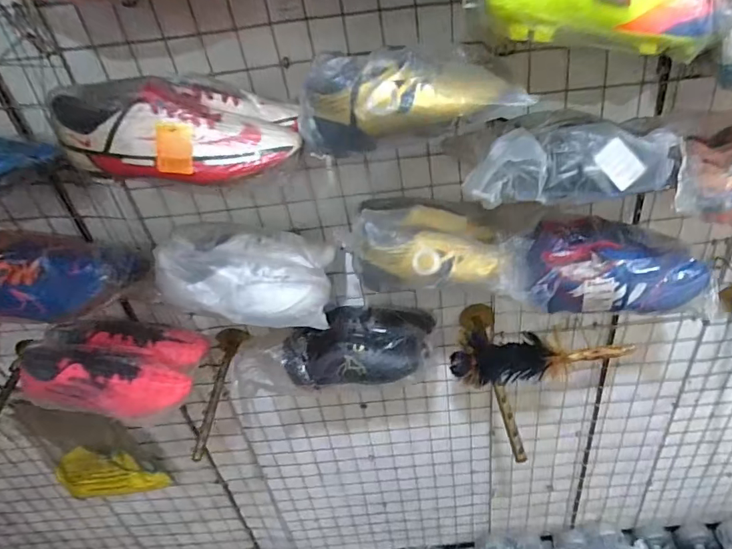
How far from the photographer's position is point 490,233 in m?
0.653

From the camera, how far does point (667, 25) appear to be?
40.9 cm

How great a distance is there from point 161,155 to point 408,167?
1.173 ft

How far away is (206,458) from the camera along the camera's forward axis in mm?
1181

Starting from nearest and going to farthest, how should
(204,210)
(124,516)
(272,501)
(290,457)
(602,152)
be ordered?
(602,152) < (204,210) < (290,457) < (272,501) < (124,516)

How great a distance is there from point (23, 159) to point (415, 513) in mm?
1245

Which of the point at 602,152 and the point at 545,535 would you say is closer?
the point at 602,152

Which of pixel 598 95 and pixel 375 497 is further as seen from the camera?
pixel 375 497

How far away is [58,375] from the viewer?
767 millimetres

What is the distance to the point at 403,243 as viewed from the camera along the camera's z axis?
59.8 cm

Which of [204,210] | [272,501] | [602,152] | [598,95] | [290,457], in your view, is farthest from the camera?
[272,501]

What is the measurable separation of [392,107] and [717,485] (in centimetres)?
143.7

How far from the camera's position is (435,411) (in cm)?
105.1

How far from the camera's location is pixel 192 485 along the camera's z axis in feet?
4.133

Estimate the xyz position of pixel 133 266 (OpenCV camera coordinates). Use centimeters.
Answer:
(-35.8, -1.2, 73.9)

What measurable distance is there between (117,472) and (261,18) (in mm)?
1049

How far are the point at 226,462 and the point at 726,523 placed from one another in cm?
142.9

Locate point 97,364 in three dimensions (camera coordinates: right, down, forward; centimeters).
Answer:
(-42.8, 14.4, 76.7)

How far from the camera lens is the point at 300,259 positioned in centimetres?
71.0

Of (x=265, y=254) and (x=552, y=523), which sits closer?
(x=265, y=254)

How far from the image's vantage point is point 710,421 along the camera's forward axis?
3.379 ft

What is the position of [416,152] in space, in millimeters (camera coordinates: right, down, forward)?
(83, -195, 705)

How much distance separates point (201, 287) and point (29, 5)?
40.7 centimetres
